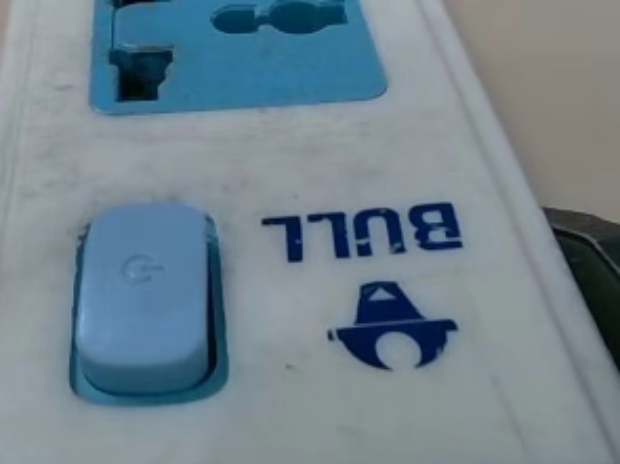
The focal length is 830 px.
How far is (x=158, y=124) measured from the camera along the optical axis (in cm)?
8.4

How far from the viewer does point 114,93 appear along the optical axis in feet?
0.29

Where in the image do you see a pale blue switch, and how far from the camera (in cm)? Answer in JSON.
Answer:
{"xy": [146, 299], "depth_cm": 6.6}

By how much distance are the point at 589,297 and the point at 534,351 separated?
0.01 m

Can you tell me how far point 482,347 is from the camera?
0.07m

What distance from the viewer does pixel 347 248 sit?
75 millimetres

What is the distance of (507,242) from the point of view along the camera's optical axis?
7.7 cm

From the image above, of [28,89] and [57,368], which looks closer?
[57,368]

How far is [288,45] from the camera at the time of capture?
0.10 meters

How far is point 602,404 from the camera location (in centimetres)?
6.9

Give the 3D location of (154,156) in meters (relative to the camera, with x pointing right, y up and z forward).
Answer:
(-0.015, 0.007, 0.081)

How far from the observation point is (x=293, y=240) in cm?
7.5

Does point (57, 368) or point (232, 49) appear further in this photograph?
point (232, 49)

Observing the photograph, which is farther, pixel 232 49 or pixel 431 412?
pixel 232 49

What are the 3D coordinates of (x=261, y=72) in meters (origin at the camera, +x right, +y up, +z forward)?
(-0.005, 0.018, 0.091)

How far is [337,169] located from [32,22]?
0.146 feet

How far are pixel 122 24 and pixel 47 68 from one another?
11mm
